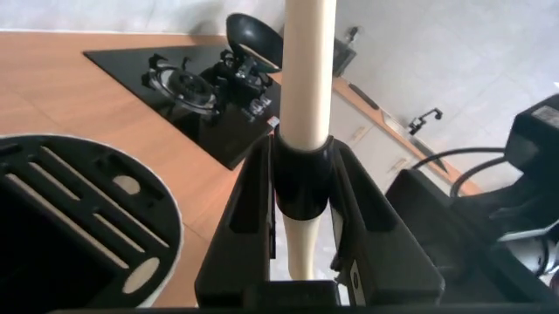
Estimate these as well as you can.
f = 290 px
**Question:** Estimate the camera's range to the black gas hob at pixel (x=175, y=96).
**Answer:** about 724 mm

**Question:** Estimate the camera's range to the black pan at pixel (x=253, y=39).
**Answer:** about 1135 mm

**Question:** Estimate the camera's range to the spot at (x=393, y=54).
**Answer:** about 2106 mm

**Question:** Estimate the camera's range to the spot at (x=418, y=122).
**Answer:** about 2222 mm

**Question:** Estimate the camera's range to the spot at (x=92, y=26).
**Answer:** about 728 mm

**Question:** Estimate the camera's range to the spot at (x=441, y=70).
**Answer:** about 2063 mm

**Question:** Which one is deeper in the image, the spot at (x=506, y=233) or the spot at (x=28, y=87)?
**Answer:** the spot at (x=28, y=87)

